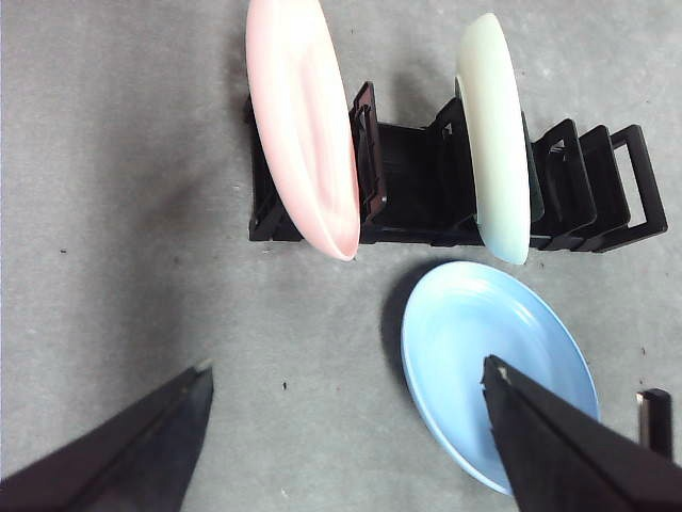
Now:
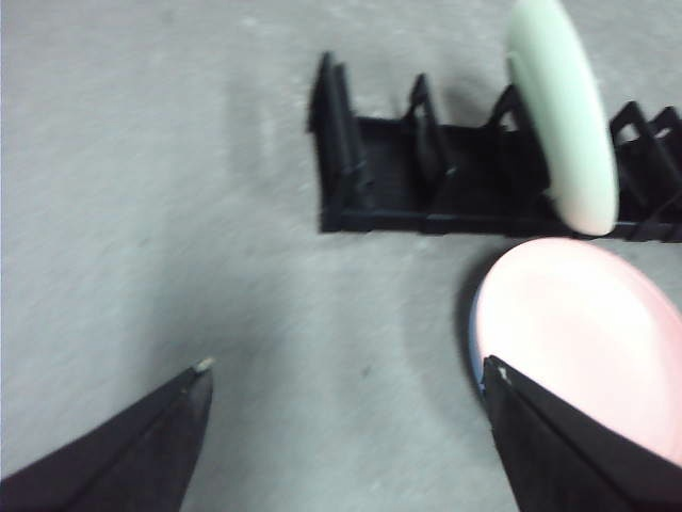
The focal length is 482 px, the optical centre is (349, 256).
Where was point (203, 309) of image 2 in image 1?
[124, 325]
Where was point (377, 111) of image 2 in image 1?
hidden
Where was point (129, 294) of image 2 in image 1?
[46, 310]
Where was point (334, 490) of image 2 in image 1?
[247, 497]
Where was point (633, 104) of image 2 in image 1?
[568, 121]
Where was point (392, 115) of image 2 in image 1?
hidden
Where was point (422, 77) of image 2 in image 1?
[367, 84]
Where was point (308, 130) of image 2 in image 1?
[245, 120]
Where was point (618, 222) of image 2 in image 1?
[536, 235]
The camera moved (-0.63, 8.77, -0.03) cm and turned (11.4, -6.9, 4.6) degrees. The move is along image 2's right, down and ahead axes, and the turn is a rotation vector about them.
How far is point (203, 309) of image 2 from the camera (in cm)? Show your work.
Same point in image 1: (124, 325)
Lens distortion: small
Corrected for the turn = (124, 325) rotated by (-11.4, 6.9, -4.6) degrees = (192, 437)
Shift in y = 437 - 309 = 128 px
Pixels from centre = 437 - 256 = 181 px
Depth = (focal length × move down - pixels from centre × move ahead) / shift = (482 × 8.77 - 181 × (-0.03)) / 128 = (4227.14 - (-5.43)) / 128 = 4232.57 / 128 = 33.1 cm
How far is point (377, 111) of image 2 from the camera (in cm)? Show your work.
Same point in image 1: hidden, so can't triangulate
Depth by eye ≈ 47.2 cm
